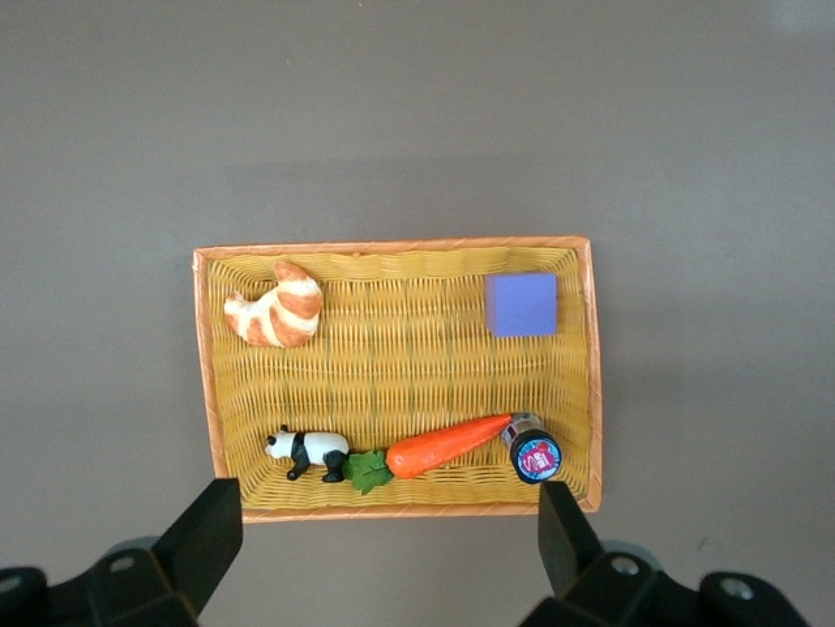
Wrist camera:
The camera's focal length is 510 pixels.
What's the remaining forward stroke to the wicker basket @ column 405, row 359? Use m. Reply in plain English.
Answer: Approx. 0.403 meters.
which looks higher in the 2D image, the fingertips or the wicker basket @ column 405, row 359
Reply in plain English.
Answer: In the 2D image, the wicker basket @ column 405, row 359 appears higher than the fingertips.
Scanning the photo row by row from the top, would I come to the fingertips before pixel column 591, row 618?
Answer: Yes.
